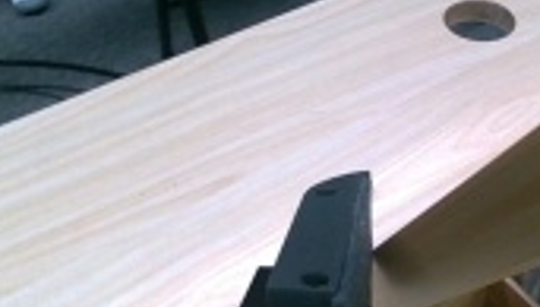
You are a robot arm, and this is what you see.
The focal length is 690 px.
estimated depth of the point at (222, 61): 455 mm.
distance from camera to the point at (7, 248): 365 mm.
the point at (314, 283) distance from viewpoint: 78 mm.
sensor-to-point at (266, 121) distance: 410 mm.
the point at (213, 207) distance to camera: 367 mm.
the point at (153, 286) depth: 337 mm.
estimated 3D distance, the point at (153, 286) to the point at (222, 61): 170 mm.
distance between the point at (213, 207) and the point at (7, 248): 98 mm.
